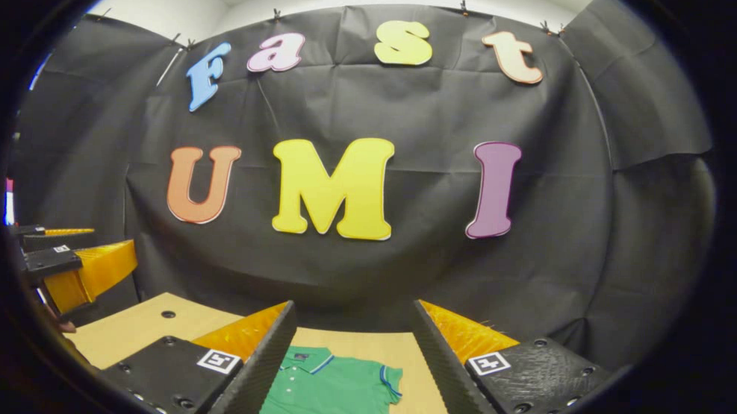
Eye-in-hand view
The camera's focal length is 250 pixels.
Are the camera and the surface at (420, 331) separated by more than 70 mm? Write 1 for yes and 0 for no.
1
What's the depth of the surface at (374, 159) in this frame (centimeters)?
roughly 63.9 cm
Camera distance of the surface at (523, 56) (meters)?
roughly 0.568 m
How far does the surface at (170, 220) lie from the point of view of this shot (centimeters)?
roughly 64.9 cm
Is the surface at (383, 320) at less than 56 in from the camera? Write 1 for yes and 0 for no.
1
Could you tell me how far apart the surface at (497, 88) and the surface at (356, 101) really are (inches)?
roughly 18.5 in
